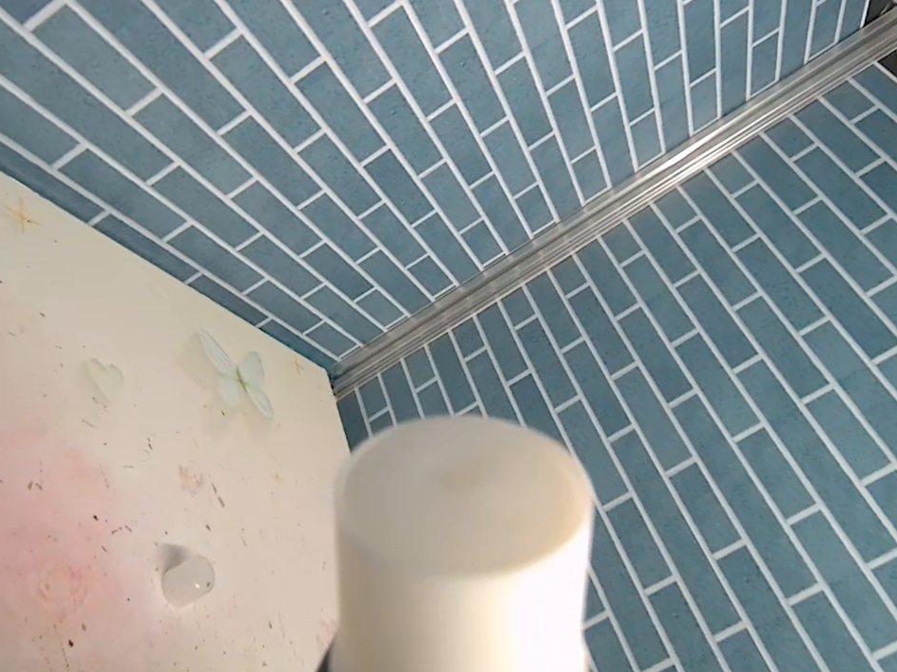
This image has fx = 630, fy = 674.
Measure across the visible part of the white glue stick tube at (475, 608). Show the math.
True size ≈ 2.3 cm
Opposite edges: (337, 605), (583, 612)
Size in the image = sqrt((583 - 337)^2 + (612 - 605)^2) = 246 px
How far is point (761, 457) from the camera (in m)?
0.691
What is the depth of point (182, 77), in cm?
52.7
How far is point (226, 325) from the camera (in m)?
0.694
